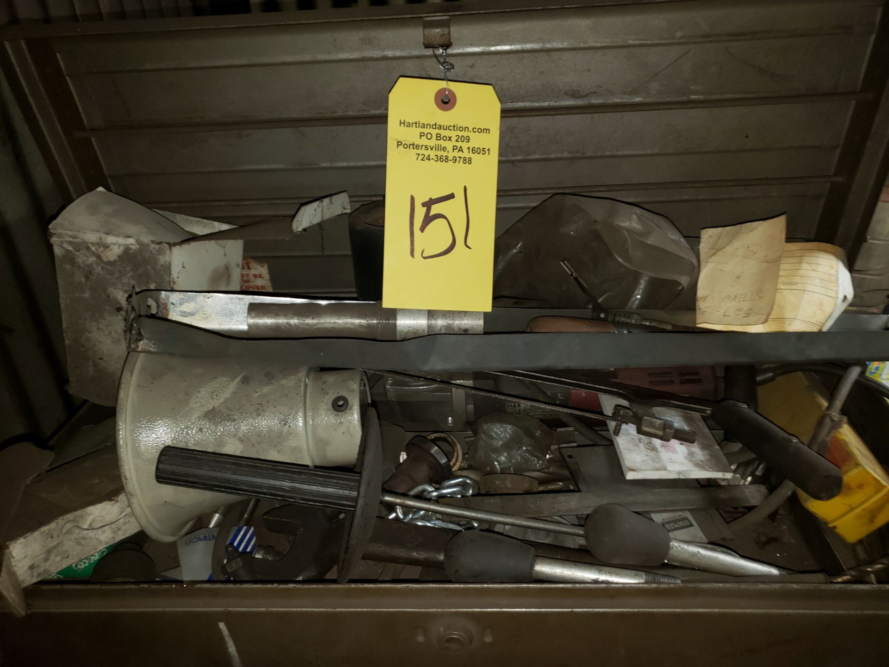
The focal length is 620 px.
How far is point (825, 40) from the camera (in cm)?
35.4
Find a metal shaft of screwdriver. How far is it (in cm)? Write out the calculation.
Position in the image: (481, 514)
Endpoints: (379, 496), (582, 532)
Size in pixels = √((582 - 379)² + (532 - 496)²) = 206 px
Actual size ≈ 10.7 cm
Depth = focal length × actual size / size in pixels = 620 × 10.7 / 206 = 32.2 cm
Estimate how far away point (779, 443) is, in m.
0.301
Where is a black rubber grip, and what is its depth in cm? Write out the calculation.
Position in the image: (256, 478)
Endpoints: (156, 465), (357, 492)
Size in pixels = √((357 - 156)² + (492 - 465)²) = 203 px
Actual size ≈ 9.3 cm
Depth = focal length × actual size / size in pixels = 620 × 9.3 / 203 = 28.4 cm
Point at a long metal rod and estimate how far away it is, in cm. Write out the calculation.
Position in the image: (500, 396)
Endpoints: (362, 369), (622, 421)
Size in pixels = √((622 - 362)² + (421 - 369)²) = 265 px
Actual size ≈ 15.6 cm
Depth = focal length × actual size / size in pixels = 620 × 15.6 / 265 = 36.5 cm
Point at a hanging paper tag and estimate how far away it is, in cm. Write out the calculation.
Position in the image: (440, 196)
Endpoints: (436, 310), (442, 84)
Size in pixels = √((442 - 436)² + (310 - 84)²) = 226 px
Actual size ≈ 11.4 cm
Depth = focal length × actual size / size in pixels = 620 × 11.4 / 226 = 31.3 cm
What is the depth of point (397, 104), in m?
0.308
